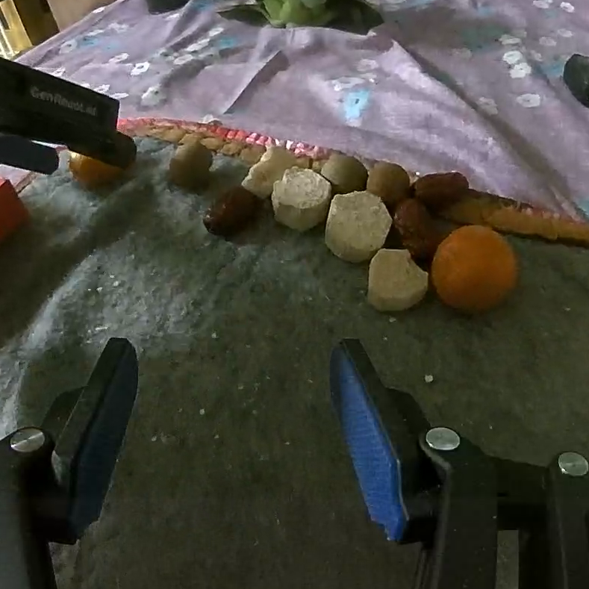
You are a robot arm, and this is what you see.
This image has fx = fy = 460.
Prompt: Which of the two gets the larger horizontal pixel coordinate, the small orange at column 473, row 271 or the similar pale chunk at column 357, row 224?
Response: the small orange

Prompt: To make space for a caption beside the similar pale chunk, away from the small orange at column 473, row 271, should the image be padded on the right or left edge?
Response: left

